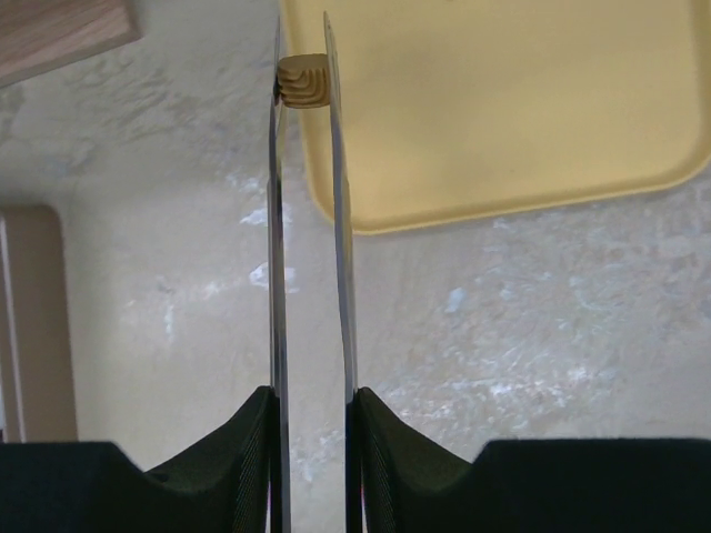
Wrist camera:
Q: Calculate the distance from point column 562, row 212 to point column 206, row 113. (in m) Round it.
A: 0.23 m.
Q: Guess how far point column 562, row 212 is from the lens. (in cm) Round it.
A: 28 cm.
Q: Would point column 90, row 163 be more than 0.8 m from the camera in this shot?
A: No.
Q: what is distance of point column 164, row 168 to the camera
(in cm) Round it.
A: 31 cm.
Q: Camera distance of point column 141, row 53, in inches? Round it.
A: 12 in.
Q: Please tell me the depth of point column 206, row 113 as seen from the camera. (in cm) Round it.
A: 30 cm.
